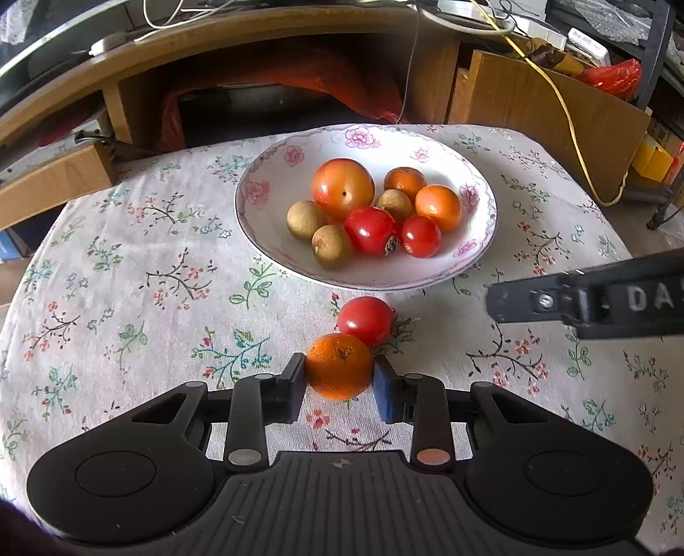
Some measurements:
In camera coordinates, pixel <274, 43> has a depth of 0.355 m.
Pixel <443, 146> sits 0.246 m from the camera.
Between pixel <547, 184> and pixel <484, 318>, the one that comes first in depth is pixel <484, 318>.
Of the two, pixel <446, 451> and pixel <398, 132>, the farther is pixel <398, 132>.
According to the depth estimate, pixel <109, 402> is 0.146 m from the camera.
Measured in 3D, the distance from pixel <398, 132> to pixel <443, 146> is 0.043 m.
